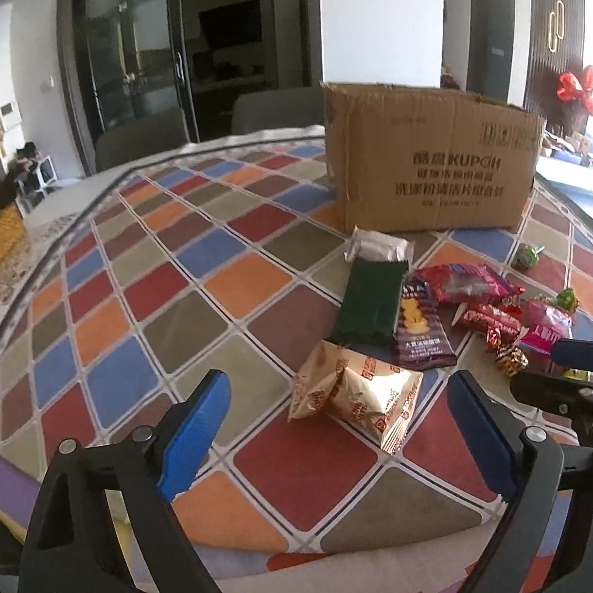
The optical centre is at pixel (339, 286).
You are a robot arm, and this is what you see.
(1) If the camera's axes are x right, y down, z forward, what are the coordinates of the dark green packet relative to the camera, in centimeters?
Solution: (2.1, 1.9, 21.7)
